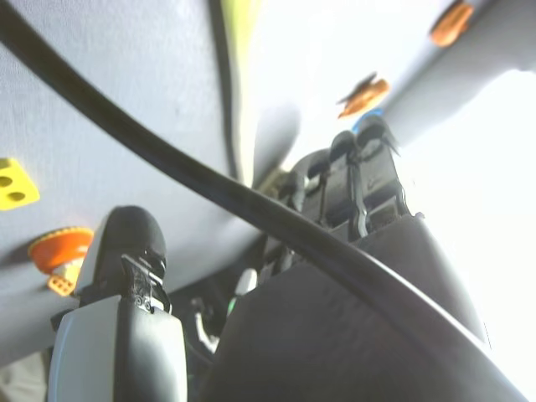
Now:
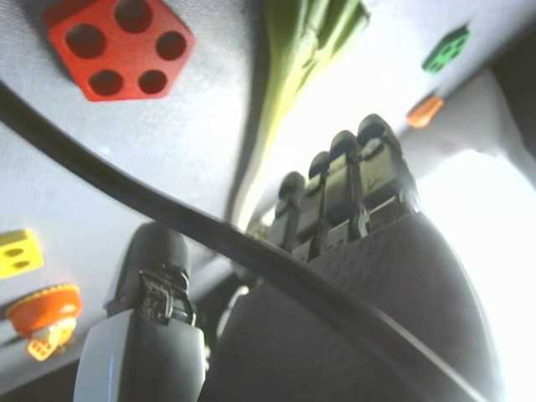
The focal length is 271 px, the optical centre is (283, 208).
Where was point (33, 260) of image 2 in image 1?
[28, 193]
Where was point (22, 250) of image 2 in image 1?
[10, 180]
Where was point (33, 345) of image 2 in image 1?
[53, 281]
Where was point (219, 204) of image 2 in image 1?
[217, 145]
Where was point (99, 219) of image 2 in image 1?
[83, 151]
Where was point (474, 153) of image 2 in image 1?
[519, 74]
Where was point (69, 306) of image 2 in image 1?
[82, 247]
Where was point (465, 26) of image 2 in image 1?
out of view
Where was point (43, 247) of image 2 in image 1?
[36, 181]
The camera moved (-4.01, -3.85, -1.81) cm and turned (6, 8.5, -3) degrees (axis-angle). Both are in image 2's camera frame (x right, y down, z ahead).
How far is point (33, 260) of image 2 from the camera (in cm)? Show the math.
Same point in image 1: (28, 193)
Lens distortion: small
Without the rotation = (28, 193) rotated by (-6, -8.5, 3) degrees = (-59, 205)
Disparity in x = -59 − 33 = -92 px
Pixels from centre = -59 − 283 = -342 px
Depth = (focal length × move right − pixels from centre × move ahead) / disparity = (271 × (-4.01) − (-342) × (-1.81)) / (-92) = (-1086.71 − 619.02) / (-92) = -1705.73 / (-92) = 18.5 cm
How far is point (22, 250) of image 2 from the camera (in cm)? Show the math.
Same point in image 1: (10, 180)
Lens distortion: too large to triangulate
Depth ≈ 16.8 cm
